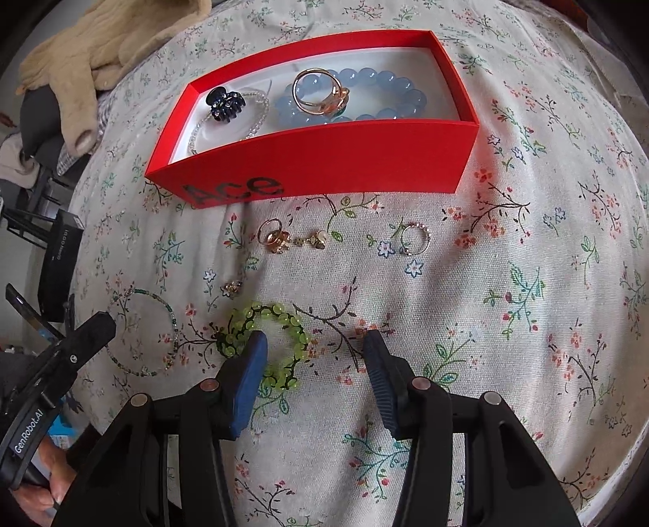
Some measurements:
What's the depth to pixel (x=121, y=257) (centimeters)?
20.1 cm
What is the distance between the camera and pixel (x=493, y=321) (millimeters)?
102 mm
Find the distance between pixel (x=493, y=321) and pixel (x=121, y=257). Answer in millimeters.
313 mm
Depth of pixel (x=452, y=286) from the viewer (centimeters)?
11.2 cm
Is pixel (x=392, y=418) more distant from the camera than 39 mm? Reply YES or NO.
YES
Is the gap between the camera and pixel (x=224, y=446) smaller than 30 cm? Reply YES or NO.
YES
